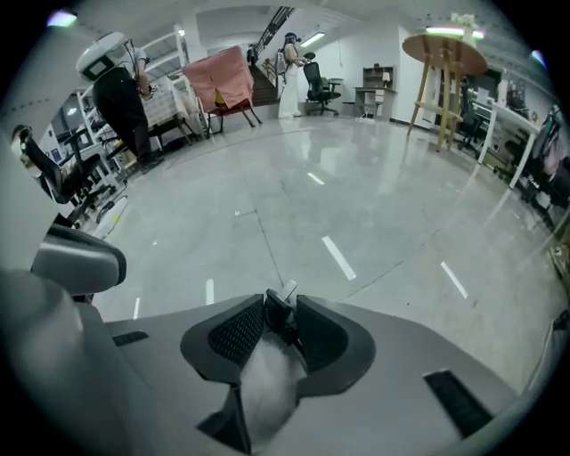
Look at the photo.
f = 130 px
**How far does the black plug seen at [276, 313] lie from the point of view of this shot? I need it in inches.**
I'd say 3.7 inches.

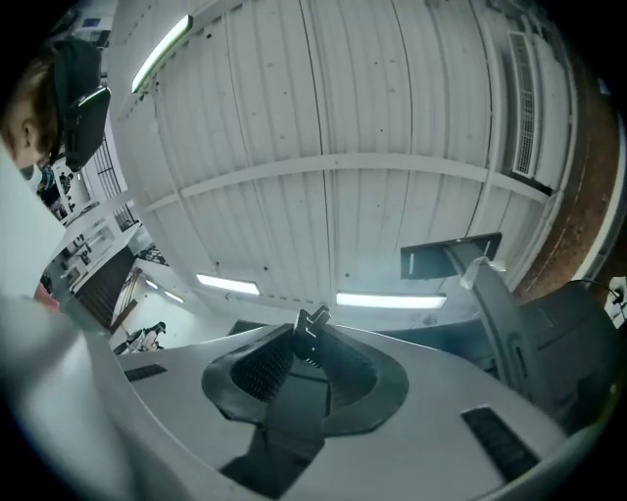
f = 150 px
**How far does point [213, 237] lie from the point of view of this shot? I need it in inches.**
I'd say 78.7 inches.

